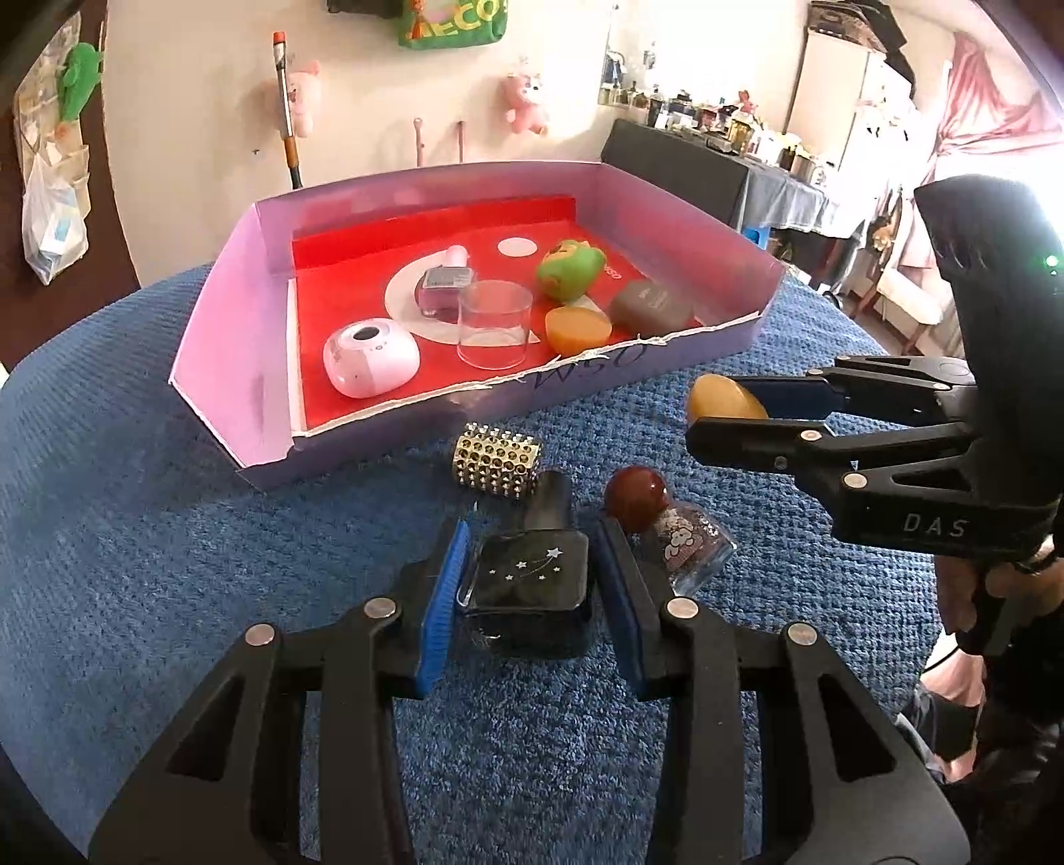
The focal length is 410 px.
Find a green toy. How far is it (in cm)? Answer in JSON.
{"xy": [569, 270], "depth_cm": 24.3}
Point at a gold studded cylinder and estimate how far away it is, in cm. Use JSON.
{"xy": [497, 460], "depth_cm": 14.9}
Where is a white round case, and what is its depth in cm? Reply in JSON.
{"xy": [370, 360], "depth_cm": 17.1}
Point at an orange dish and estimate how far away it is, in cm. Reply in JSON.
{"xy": [577, 330], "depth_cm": 21.3}
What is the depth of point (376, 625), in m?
0.07
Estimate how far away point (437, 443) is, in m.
0.18
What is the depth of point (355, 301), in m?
0.25
